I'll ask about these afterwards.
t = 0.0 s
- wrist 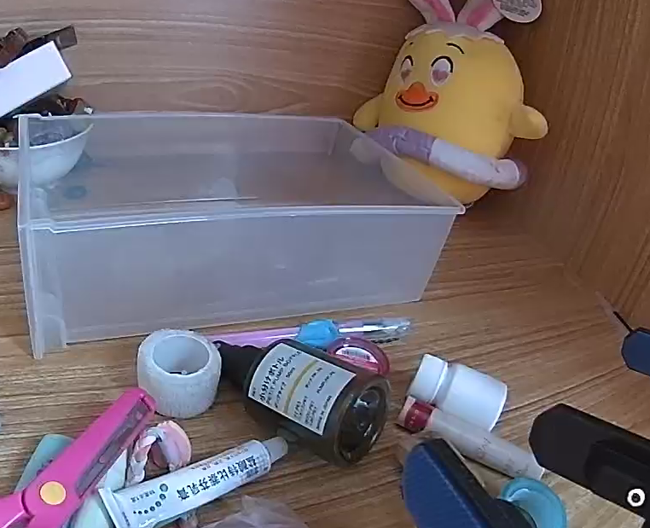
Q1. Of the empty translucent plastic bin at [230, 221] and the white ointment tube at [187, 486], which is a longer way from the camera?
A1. The empty translucent plastic bin is the more distant one.

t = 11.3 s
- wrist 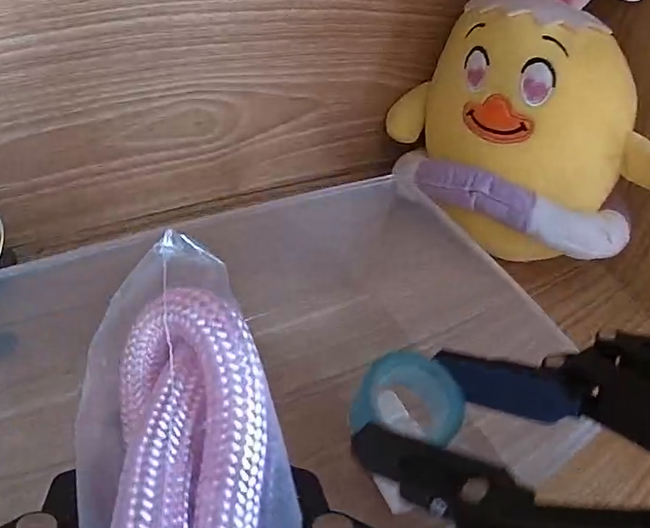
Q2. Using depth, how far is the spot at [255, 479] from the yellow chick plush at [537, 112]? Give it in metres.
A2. It's about 0.282 meters.

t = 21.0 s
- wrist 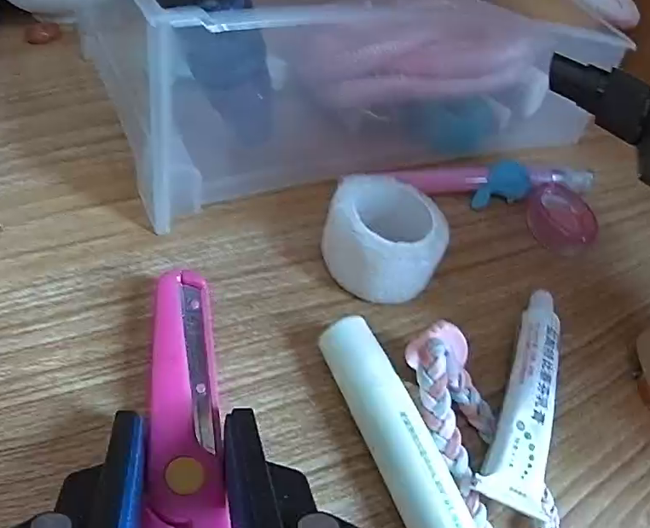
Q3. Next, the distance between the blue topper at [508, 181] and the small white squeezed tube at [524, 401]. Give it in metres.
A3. Around 0.113 meters, point to point.

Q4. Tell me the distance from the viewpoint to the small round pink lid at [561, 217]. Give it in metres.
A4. I'd estimate 0.213 meters.

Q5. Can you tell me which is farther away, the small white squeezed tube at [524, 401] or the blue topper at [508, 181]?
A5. The blue topper is more distant.

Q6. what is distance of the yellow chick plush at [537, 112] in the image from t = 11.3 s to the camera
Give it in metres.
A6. Somewhere near 0.288 meters.

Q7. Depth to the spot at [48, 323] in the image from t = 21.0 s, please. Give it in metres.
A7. The camera is 0.139 meters from the spot at [48, 323] in the image from t = 21.0 s.

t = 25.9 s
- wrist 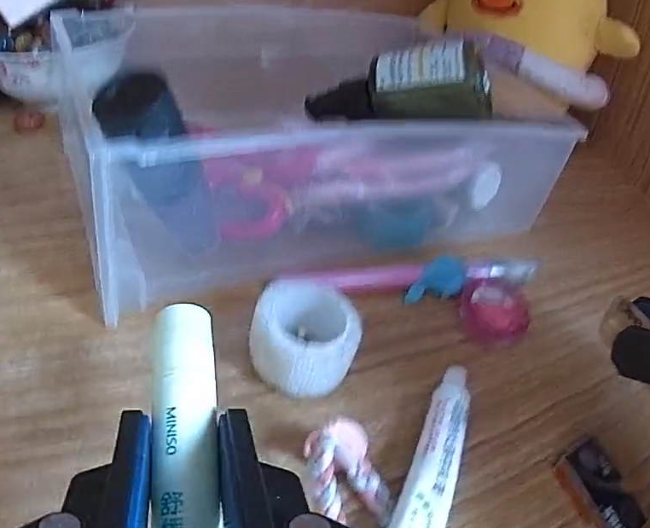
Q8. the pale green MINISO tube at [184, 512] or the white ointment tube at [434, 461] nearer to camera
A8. Should be the pale green MINISO tube.

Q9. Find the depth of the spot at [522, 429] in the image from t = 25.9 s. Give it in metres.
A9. Looks like 0.200 meters.

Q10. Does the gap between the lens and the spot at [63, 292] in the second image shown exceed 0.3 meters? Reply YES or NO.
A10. NO.

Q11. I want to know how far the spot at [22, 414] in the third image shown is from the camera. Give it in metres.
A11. That's 0.119 meters.

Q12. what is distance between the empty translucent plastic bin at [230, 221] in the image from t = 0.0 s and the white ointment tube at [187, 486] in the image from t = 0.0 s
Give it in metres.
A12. About 0.124 meters apart.

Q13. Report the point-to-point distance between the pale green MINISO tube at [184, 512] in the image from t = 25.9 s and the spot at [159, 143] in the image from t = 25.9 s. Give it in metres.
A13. Best guess: 0.107 meters.

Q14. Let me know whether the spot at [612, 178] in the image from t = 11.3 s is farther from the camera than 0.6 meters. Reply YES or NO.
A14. NO.

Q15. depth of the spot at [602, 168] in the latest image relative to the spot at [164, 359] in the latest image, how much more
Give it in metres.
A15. 0.311 meters behind.

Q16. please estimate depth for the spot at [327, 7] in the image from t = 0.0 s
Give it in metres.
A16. I'd say 0.484 meters.

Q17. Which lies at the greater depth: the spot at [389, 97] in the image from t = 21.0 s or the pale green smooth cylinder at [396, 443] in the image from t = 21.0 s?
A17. The spot at [389, 97] in the image from t = 21.0 s, I'd say.

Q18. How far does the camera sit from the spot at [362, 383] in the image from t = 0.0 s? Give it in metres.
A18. Looks like 0.201 meters.

